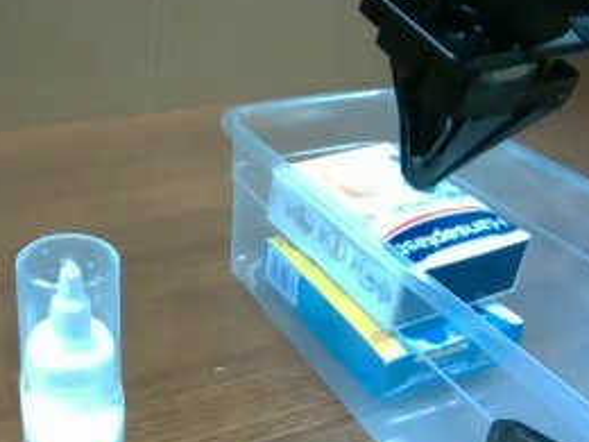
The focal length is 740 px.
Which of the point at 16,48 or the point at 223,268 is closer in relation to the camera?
the point at 223,268

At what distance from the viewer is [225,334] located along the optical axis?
400 millimetres

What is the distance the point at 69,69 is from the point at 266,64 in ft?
0.632

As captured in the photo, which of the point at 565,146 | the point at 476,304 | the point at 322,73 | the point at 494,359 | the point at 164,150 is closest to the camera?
the point at 494,359

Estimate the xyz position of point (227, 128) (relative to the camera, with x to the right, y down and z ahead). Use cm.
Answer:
(-3.7, -5.0, 39.8)

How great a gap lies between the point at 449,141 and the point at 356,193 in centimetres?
6.6

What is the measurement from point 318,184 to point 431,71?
7.7 centimetres

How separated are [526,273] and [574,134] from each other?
1.096 feet

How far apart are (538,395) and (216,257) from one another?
0.250m

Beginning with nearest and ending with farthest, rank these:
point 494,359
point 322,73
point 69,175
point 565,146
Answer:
point 494,359 → point 69,175 → point 565,146 → point 322,73

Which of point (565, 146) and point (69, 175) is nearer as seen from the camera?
point (69, 175)

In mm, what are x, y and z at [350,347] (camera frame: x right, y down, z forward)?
(23, 57, 349)

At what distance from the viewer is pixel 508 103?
0.322 m

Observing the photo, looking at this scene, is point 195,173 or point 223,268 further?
point 195,173

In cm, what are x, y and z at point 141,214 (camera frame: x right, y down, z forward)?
(-10.5, -0.5, 49.9)

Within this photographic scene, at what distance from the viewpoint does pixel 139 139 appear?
1.989 feet

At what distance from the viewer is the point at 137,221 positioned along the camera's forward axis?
492 millimetres

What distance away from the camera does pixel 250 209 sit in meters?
0.407

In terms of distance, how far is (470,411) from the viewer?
0.296m

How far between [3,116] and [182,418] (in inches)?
14.04

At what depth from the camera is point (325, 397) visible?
0.371 m

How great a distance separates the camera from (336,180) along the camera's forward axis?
39.7 centimetres

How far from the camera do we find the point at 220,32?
0.657 m
